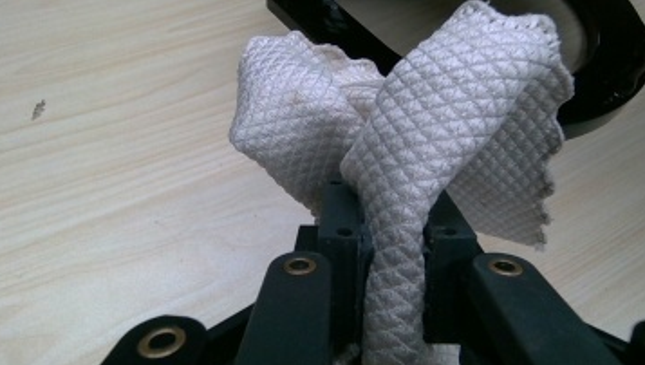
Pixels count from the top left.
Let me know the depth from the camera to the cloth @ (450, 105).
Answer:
Depth: 0.08 m.
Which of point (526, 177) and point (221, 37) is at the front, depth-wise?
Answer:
The closer one is point (526, 177).
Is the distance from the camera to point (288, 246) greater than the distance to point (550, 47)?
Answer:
yep
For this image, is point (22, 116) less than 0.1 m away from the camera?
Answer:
nope
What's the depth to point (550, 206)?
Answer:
It's 0.22 m away.
